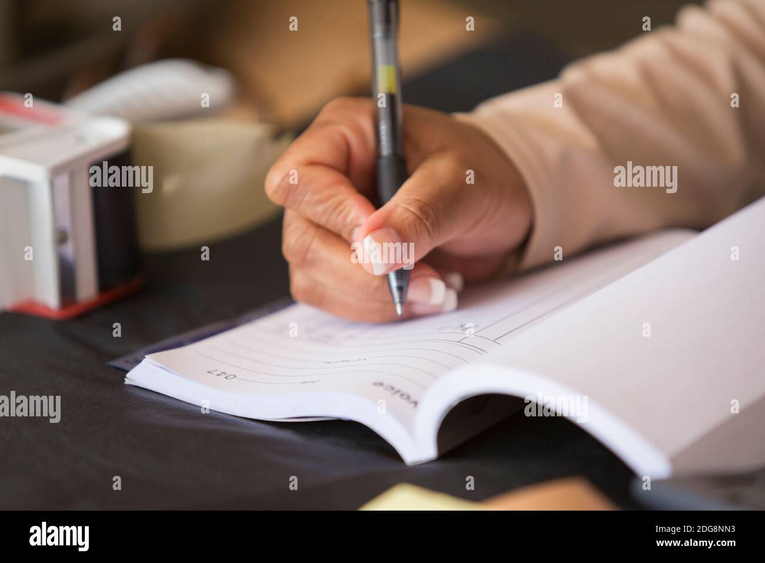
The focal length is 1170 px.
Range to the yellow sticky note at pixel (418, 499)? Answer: ~405 millimetres
